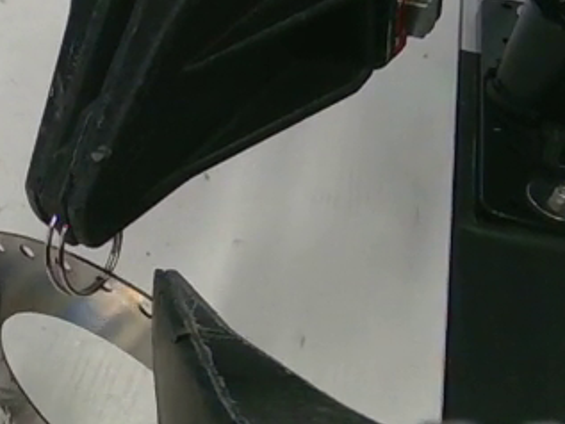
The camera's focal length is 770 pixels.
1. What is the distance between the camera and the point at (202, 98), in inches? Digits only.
6.0
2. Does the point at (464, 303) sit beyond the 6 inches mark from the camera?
yes
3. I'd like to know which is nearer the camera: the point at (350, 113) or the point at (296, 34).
point at (296, 34)
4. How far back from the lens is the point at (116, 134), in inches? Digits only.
5.5
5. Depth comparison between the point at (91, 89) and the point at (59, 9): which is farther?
point at (59, 9)
